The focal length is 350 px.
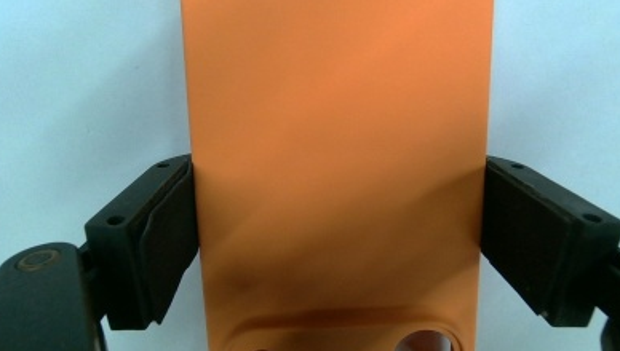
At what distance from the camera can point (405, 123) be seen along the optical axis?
0.082 m

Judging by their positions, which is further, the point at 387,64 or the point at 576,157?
the point at 576,157

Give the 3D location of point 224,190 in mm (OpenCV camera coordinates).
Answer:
(-21, 4, 85)

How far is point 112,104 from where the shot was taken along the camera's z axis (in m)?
0.101

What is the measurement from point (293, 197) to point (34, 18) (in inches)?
3.47

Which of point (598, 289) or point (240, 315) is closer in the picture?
point (598, 289)

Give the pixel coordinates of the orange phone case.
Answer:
(336, 144)

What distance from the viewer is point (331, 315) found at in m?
0.089

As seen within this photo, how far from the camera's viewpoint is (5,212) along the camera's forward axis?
0.105 meters

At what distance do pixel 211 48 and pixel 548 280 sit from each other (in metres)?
0.086

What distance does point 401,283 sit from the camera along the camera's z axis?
0.088 m

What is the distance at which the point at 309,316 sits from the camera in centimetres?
8.9

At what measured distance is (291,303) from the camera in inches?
3.50

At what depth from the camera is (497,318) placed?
0.377 ft

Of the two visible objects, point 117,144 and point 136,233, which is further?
point 117,144

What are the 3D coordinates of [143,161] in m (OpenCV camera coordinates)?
(-0.050, -0.004, 0.104)

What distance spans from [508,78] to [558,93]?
0.053ft

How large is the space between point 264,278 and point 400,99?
2.17 inches
